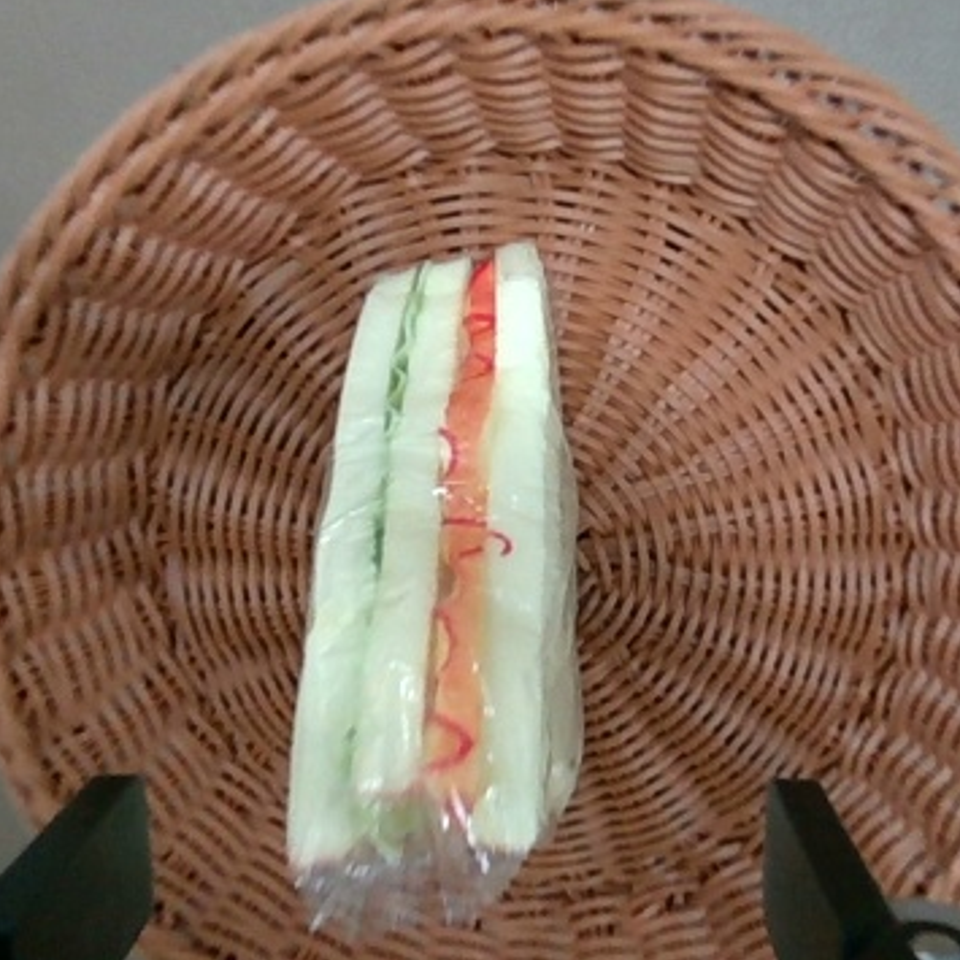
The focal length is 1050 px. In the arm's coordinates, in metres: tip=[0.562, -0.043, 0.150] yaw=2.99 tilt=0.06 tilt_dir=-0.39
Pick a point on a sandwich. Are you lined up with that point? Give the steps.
Sandwich: pixel (434, 582)
Going straight down, the gripper lands at: (489, 702)
Offset right in the picture ≈ -0.012 m
Offset up in the picture ≈ 0.019 m
Picture right, in the arm's axes = (cos(yaw), sin(yaw)) = (cos(2.99), sin(2.99)) = (-0.989, 0.151)
Picture up, in the arm's axes = (-sin(yaw), cos(yaw)) = (-0.151, -0.989)
Move = offset right * picture right + offset up * picture up = -0.012 * (-0.989, 0.151) + 0.019 * (-0.151, -0.989) = (0.009, -0.021) m
Target = tip + move = (0.562, -0.043) + (0.009, -0.021) = (0.571, -0.064) m
Length of the move = sqrt(0.009^2 + (-0.021)^2) = 0.023 m
Lined up (within 0.02 m)? 0.023 >= 0.02, so no
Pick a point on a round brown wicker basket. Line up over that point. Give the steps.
Round brown wicker basket: pixel (834, 447)
Going straight down, the gripper lands at: (489, 702)
Offset right in the picture ≈ 0.087 m
Offset up in the picture ≈ 0.034 m
Picture right, in the arm's axes = (cos(yaw), sin(yaw)) = (cos(2.99), sin(2.99)) = (-0.989, 0.151)
Picture up, in the arm's axes = (-sin(yaw), cos(yaw)) = (-0.151, -0.989)
Move = offset right * picture right + offset up * picture up = 0.087 * (-0.989, 0.151) + 0.034 * (-0.151, -0.989) = (-0.091, -0.020) m
Target = tip + move = (0.562, -0.043) + (-0.091, -0.020) = (0.471, -0.063) m
Length of the move = sqrt((-0.091)^2 + (-0.020)^2) = 0.093 m
Lined up already (within 0.02 m)? 0.093 >= 0.02, so no
